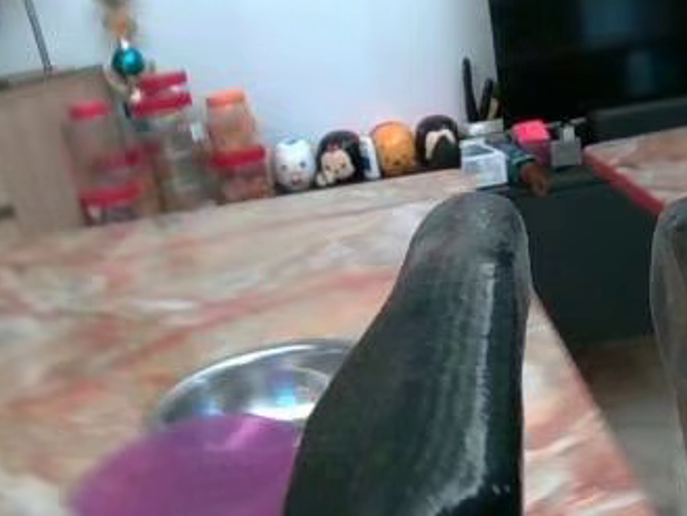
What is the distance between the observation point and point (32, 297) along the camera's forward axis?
847 millimetres

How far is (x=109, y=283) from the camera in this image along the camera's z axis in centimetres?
84.2

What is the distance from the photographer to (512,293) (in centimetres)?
7.6

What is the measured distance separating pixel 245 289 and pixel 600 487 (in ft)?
1.43

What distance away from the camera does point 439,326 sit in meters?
0.07

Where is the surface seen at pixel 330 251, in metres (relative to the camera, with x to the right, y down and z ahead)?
(-0.010, -0.006, 0.808)

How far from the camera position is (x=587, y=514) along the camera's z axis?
0.35 m

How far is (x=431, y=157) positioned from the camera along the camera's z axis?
1.61 meters

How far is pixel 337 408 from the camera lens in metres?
0.07

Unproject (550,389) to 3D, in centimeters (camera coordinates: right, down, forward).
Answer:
(11.5, 7.3, 45.7)

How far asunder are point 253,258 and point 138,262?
137 millimetres

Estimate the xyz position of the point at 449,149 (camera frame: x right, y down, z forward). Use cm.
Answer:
(20.1, -20.4, 156.3)

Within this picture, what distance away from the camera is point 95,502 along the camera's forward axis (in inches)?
11.28

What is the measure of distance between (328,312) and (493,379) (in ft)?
1.92

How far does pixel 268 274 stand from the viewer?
77.3 centimetres
